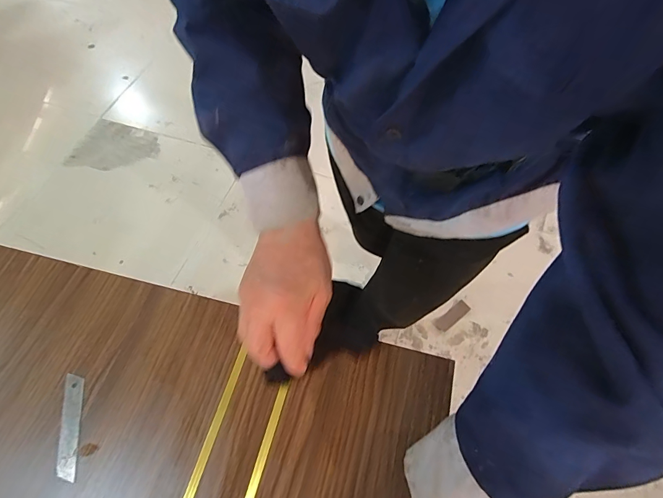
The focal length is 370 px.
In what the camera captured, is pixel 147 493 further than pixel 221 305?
No

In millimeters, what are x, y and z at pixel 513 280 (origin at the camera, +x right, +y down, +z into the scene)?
(607, 105, 1251)

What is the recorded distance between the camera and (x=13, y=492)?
310 mm

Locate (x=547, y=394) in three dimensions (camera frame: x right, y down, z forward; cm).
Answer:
(11.4, 7.7, 19.8)

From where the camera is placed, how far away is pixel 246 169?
335 mm

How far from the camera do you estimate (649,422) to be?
0.584 feet

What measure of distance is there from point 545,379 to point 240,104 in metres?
0.29

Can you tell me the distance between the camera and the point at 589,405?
185 millimetres

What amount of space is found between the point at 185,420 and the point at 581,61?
380mm

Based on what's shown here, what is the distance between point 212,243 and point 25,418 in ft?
3.48

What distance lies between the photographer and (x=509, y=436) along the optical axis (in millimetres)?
214

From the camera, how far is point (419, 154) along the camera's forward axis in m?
0.33

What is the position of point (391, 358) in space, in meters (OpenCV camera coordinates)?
(0.058, 0.106, 0.358)

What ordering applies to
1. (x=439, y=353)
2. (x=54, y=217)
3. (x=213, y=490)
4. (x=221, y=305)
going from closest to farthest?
(x=213, y=490) → (x=221, y=305) → (x=439, y=353) → (x=54, y=217)

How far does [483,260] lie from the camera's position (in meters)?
0.64

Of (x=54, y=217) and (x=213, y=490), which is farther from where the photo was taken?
(x=54, y=217)

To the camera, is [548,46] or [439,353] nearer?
[548,46]

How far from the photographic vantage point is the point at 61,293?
0.40m

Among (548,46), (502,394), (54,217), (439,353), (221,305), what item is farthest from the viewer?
(54,217)

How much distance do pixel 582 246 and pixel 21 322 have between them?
1.668 feet

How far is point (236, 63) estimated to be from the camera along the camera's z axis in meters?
0.30

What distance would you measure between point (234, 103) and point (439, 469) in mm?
318

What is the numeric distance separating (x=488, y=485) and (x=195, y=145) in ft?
5.50
